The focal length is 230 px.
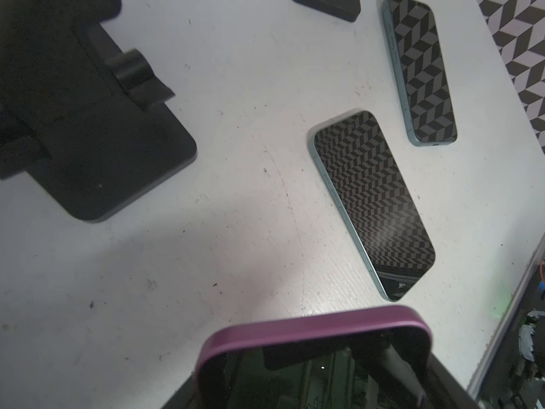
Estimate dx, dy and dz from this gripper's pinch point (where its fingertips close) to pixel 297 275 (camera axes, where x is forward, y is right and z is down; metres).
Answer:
(0.071, 0.003, -0.010)

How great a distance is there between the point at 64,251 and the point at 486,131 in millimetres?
412

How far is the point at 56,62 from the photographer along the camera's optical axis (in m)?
0.104

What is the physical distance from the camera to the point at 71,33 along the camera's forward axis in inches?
4.02

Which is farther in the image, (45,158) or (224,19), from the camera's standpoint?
(224,19)

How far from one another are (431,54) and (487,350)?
0.303 m

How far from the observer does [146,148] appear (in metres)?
0.146

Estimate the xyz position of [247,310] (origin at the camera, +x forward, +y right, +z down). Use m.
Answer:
(0.147, -0.015, 0.065)

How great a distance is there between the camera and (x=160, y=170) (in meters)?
0.146

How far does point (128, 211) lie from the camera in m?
0.144

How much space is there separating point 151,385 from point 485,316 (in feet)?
0.992

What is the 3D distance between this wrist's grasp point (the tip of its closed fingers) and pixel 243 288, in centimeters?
7.0

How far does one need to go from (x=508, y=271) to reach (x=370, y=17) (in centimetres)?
30.9

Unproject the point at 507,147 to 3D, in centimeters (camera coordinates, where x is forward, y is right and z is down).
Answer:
(26.7, 31.9, -7.5)

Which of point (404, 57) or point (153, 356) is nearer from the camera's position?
point (153, 356)

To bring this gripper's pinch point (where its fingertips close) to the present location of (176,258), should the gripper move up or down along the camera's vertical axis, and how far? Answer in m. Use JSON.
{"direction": "up", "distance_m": 0.028}

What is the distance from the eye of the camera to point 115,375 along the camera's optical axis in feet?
0.413

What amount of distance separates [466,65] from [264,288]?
353 millimetres

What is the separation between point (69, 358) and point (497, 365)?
0.344 metres

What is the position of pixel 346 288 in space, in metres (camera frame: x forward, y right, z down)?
(0.167, 0.059, 0.062)

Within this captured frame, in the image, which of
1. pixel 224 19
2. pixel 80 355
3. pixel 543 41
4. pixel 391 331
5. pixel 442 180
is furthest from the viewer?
pixel 543 41

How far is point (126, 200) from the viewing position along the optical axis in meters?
0.140

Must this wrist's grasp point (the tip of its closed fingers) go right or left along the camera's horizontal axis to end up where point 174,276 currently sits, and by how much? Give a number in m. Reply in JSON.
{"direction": "left", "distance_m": 0.071}

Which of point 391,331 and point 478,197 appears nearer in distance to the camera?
point 391,331

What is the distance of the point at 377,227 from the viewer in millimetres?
178

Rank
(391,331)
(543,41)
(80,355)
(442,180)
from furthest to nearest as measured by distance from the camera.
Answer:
(543,41) → (442,180) → (80,355) → (391,331)

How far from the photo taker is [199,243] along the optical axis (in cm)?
14.9
